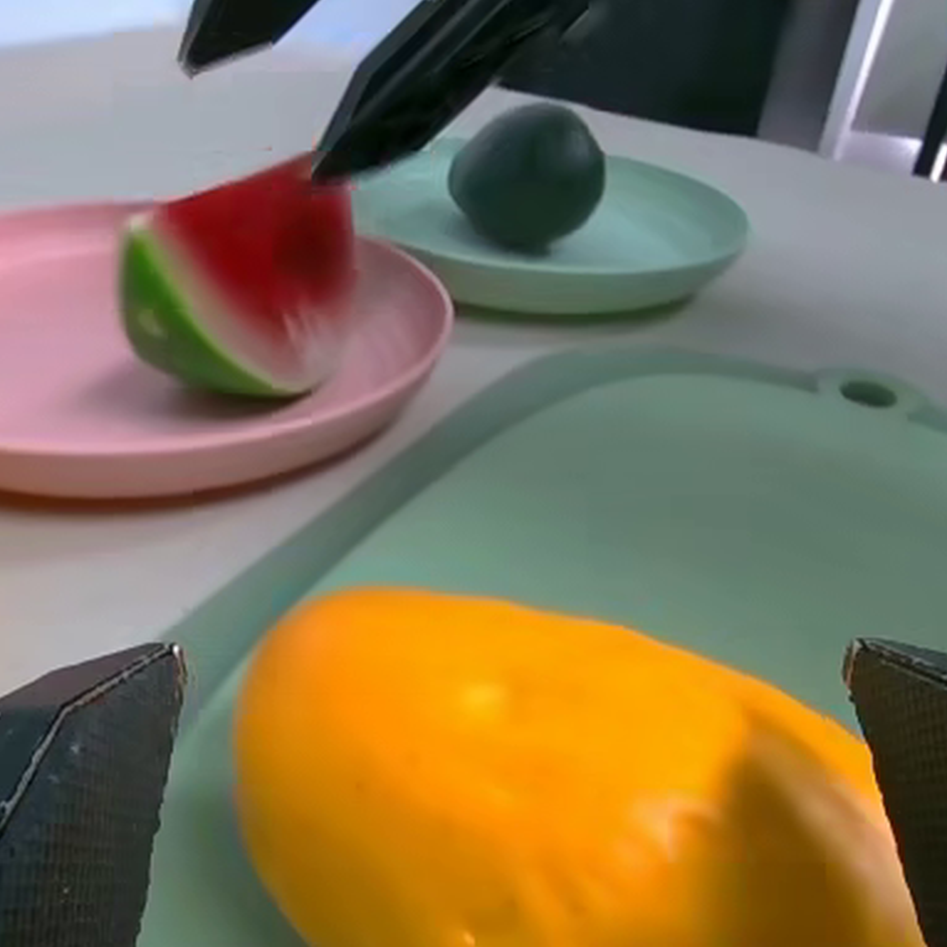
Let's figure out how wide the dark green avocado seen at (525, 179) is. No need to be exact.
6cm

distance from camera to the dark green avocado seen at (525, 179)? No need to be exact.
37cm

